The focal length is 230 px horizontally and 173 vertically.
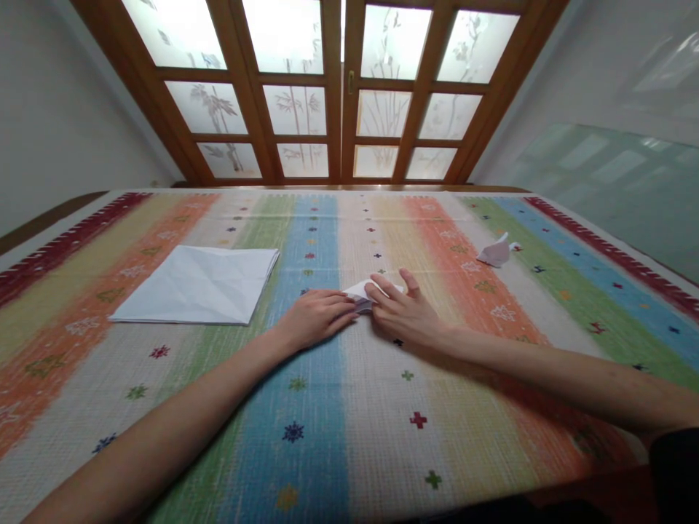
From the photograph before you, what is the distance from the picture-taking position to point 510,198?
0.763m

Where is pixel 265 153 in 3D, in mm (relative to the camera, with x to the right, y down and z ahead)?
(-702, -1197, 1902)

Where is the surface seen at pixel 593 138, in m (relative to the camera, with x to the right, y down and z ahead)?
(2.029, -1.366, 1.874)

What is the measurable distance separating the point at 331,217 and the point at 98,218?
586 millimetres

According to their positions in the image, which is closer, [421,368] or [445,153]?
[421,368]

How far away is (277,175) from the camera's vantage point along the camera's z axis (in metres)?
2.077

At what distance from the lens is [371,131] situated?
1787mm

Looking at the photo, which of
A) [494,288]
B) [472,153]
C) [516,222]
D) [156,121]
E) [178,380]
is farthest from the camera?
[472,153]

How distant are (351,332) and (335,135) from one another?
80.94 inches

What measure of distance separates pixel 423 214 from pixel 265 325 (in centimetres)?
54.9

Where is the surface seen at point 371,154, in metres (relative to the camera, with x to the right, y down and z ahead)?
(0.185, -1.211, 1.937)

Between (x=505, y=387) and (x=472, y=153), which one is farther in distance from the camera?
(x=472, y=153)

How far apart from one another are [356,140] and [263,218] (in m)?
1.725

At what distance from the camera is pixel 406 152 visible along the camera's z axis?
1.979 metres

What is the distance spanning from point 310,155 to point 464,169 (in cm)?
145.2

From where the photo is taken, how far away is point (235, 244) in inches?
20.11

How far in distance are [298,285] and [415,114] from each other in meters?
2.044

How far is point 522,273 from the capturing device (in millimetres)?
478

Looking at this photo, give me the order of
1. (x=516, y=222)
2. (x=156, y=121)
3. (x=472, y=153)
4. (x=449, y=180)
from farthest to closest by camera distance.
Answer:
1. (x=449, y=180)
2. (x=472, y=153)
3. (x=156, y=121)
4. (x=516, y=222)

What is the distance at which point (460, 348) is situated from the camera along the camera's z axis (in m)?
0.276

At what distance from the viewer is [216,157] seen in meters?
1.843

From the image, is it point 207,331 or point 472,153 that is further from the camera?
point 472,153

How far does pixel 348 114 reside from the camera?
165.6 cm
